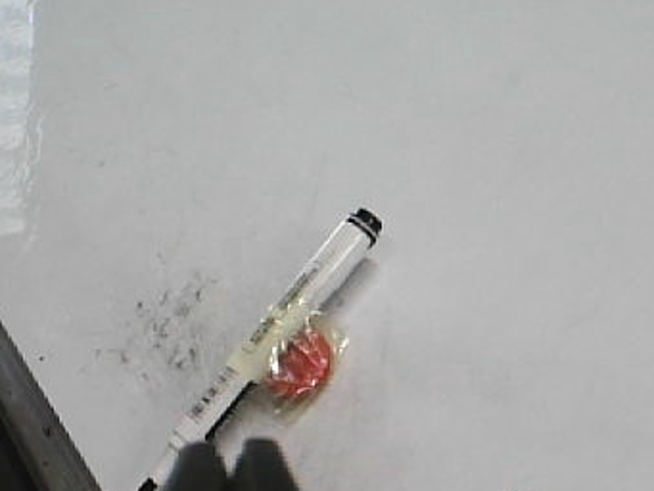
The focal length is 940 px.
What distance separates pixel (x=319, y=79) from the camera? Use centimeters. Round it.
46 centimeters
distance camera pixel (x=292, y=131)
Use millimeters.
454 millimeters
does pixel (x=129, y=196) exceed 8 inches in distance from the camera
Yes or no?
yes
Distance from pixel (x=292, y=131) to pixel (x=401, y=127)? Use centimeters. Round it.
6 centimeters
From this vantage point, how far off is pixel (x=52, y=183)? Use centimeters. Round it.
51 centimeters
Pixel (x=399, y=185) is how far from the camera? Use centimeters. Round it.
41 centimeters
